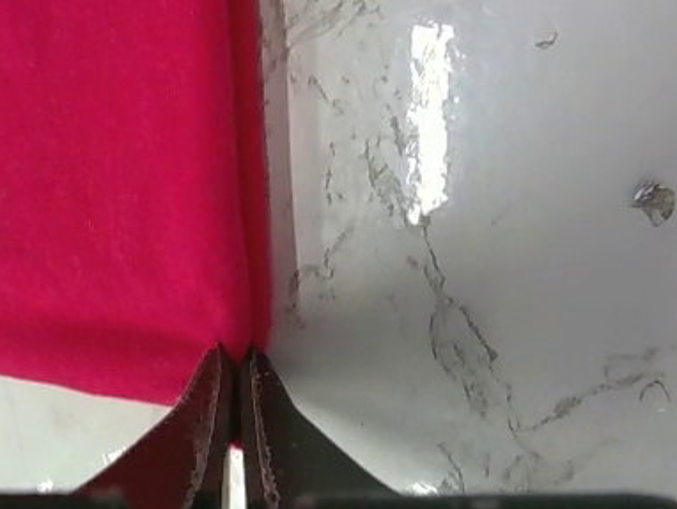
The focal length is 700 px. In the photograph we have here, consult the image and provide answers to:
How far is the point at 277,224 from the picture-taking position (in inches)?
5.36

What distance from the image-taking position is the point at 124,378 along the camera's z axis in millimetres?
166

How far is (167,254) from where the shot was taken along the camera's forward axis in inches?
5.57

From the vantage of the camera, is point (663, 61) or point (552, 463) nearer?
point (663, 61)

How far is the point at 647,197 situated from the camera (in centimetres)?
10.4

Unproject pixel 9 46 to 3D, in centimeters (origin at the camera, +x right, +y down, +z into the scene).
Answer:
(-7.2, -4.5, 14.4)

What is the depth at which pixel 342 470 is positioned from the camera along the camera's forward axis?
0.278ft

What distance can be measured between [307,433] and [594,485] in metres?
0.056

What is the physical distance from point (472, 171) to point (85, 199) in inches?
3.33

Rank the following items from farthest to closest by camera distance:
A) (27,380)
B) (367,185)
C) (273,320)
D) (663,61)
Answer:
(27,380)
(273,320)
(367,185)
(663,61)

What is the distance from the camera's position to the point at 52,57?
0.139m

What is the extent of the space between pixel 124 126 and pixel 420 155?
6.0 centimetres

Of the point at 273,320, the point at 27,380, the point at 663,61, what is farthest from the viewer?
the point at 27,380

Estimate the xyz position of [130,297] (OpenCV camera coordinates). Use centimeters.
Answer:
(-4.7, 1.0, 15.2)

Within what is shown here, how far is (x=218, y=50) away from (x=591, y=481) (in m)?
0.098

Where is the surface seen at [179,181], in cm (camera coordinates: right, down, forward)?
(-3.1, -1.4, 13.4)

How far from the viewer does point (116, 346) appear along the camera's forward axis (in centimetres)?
16.2

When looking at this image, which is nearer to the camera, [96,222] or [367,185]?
[367,185]

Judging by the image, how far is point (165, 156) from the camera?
5.26 inches

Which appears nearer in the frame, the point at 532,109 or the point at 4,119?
the point at 532,109

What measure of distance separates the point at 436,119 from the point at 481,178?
0.012 meters

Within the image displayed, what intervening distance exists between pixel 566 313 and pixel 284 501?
61mm

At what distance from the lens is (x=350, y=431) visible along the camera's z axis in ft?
0.477
